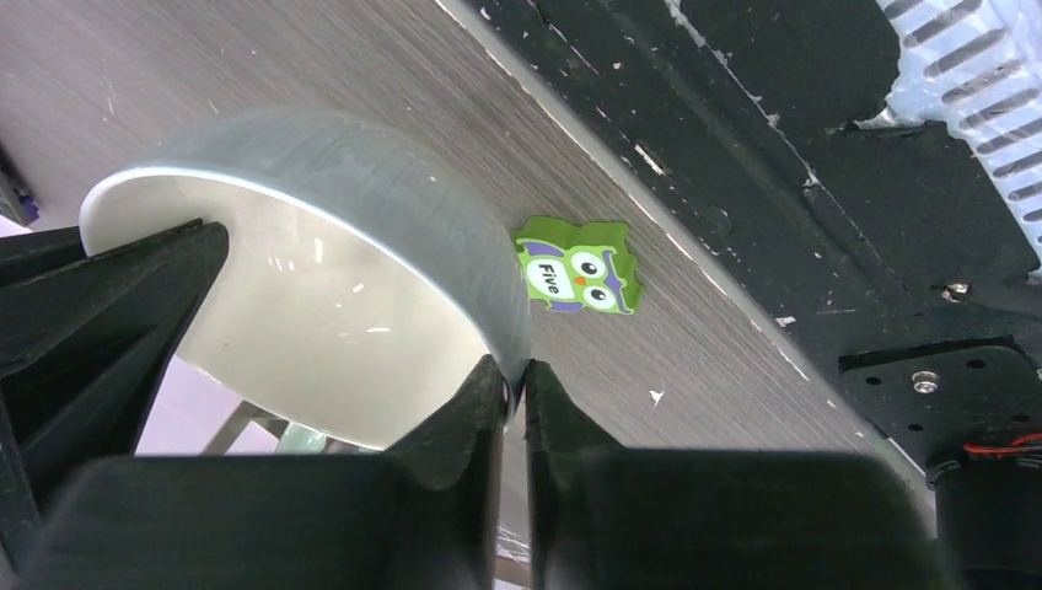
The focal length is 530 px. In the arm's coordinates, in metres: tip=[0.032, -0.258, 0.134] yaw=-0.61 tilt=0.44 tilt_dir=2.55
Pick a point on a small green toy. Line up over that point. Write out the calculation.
Small green toy: pixel (576, 258)
Going straight down, the gripper lands at: (639, 138)
Gap right in the image ≈ -0.015 m
Gap up in the image ≈ -0.063 m
Image right, in the arm's axes = (cos(yaw), sin(yaw)) = (cos(-0.61), sin(-0.61)) = (0.820, -0.573)
Image up, in the arm's axes = (-sin(yaw), cos(yaw)) = (0.573, 0.820)
Move = gap right × image right + gap up × image up = -0.015 × (0.820, -0.573) + (-0.063) × (0.573, 0.820) = (-0.048, -0.043) m
Goal = tip + move = (0.032, -0.258) + (-0.048, -0.043) = (-0.016, -0.301) m
Length of the move = √((-0.048)² + (-0.043)²) = 0.064 m
Lined up before the move (within 0.02 m)? 0.064 ≥ 0.02, so no
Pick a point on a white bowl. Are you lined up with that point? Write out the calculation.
White bowl: pixel (366, 295)
Going straight down, the gripper lands at: (639, 138)
Gap right in the image ≈ -0.065 m
Gap up in the image ≈ -0.021 m
Image right, in the arm's axes = (cos(yaw), sin(yaw)) = (cos(-0.61), sin(-0.61)) = (0.820, -0.573)
Image up, in the arm's axes = (-sin(yaw), cos(yaw)) = (0.573, 0.820)
Move = gap right × image right + gap up × image up = -0.065 × (0.820, -0.573) + (-0.021) × (0.573, 0.820) = (-0.065, 0.020) m
Goal = tip + move = (0.032, -0.258) + (-0.065, 0.020) = (-0.033, -0.238) m
Length of the move = √((-0.065)² + 0.020²) = 0.068 m
Lined up (within 0.02 m)? 0.068 ≥ 0.02, so no
